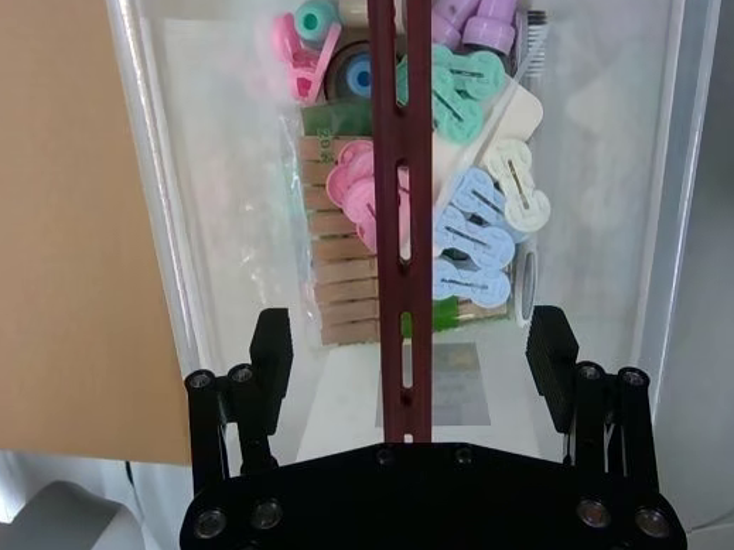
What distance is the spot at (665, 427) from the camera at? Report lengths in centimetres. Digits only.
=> 107.2
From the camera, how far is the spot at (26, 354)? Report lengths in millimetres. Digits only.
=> 480
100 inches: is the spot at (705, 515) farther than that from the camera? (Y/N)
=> N
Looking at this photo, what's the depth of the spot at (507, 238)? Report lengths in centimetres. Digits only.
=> 32.3
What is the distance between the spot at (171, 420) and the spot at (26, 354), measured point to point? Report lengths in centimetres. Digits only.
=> 13.7
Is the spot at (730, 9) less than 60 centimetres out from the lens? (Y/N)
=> N
